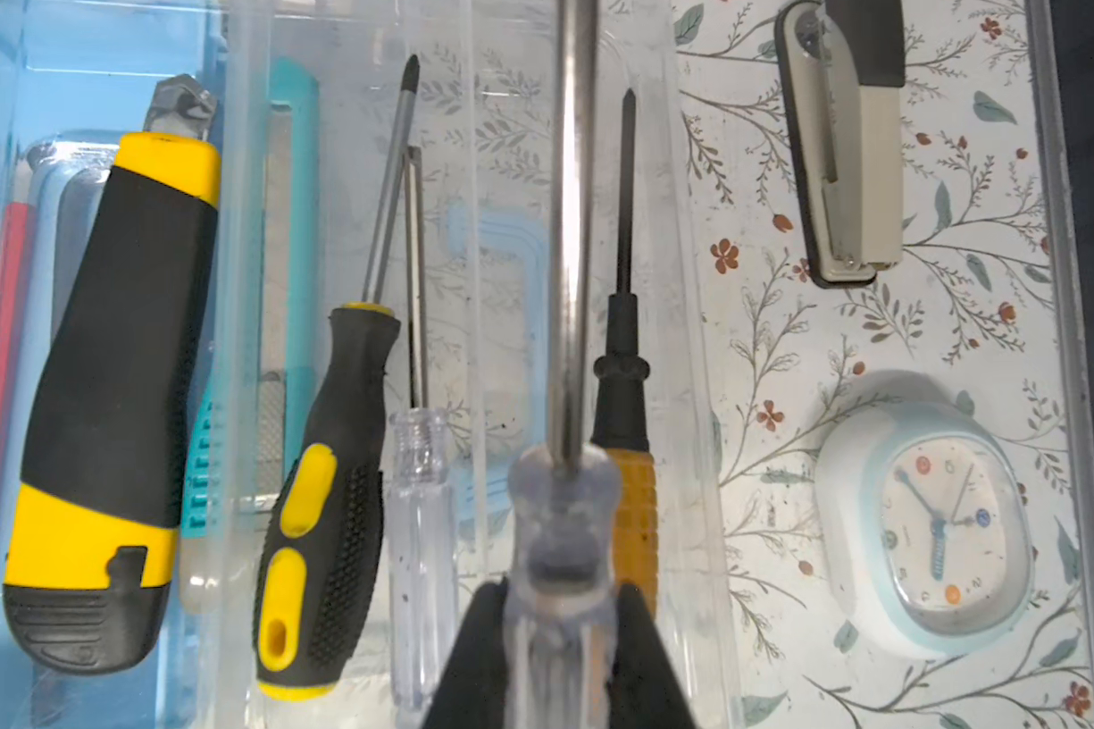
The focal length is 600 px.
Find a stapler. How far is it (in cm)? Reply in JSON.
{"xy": [839, 35], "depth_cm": 30.5}
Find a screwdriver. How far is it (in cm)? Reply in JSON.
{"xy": [328, 515], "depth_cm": 13.7}
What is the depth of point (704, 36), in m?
0.340
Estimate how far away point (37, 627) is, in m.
0.155
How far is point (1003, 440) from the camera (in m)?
0.327
